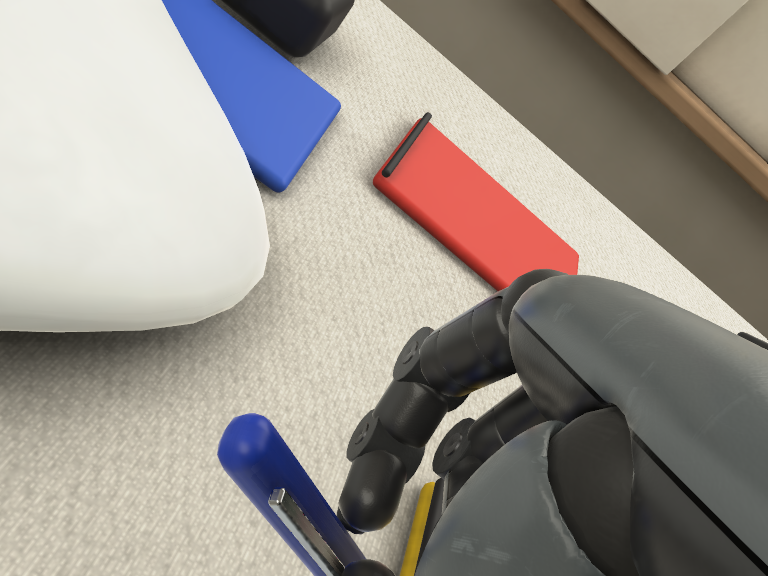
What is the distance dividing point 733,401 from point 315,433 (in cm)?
32.3

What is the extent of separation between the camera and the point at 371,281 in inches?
19.43

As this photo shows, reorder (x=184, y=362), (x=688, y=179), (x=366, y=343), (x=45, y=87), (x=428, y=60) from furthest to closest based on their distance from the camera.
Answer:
1. (x=688, y=179)
2. (x=428, y=60)
3. (x=366, y=343)
4. (x=184, y=362)
5. (x=45, y=87)

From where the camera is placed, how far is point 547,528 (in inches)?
3.16

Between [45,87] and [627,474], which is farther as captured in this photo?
[45,87]

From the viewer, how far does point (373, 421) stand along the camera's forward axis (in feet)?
0.566

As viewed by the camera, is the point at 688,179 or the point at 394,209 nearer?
the point at 394,209

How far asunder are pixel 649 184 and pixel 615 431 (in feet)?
4.546

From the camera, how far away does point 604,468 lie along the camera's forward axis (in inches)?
3.14

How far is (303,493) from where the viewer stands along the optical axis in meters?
0.139

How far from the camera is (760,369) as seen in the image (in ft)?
0.250

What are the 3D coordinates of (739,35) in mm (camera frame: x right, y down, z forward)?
(616, -437, 1117)

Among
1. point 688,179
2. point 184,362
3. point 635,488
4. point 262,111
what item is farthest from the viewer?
point 688,179

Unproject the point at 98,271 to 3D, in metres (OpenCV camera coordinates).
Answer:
(-0.116, -0.007, 0.262)

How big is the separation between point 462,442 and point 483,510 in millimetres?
82

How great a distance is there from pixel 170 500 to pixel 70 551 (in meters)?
0.048

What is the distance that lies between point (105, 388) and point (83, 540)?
0.073 metres

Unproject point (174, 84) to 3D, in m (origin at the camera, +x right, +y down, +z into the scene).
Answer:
(-0.116, -0.113, 0.358)

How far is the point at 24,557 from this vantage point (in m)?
0.254

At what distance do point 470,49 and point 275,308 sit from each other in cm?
102.0

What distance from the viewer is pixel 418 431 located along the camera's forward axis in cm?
16.9

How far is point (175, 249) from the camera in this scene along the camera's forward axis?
298 mm

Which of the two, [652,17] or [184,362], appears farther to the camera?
[652,17]
